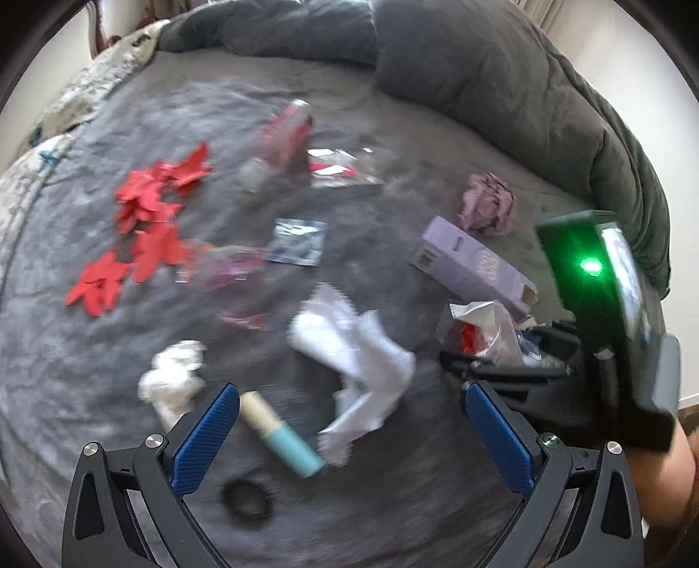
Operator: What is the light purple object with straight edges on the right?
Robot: It is a small purple box, likely product packaging.
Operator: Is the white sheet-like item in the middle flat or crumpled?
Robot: It is crumpled and twisted.
Operator: How far back from the lens is the crumpled pink paper ball at <487, 202>, in mm? Roughly is fine. Digits only.
Robot: 223
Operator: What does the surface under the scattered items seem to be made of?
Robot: It seems to be made of soft grey fabric.
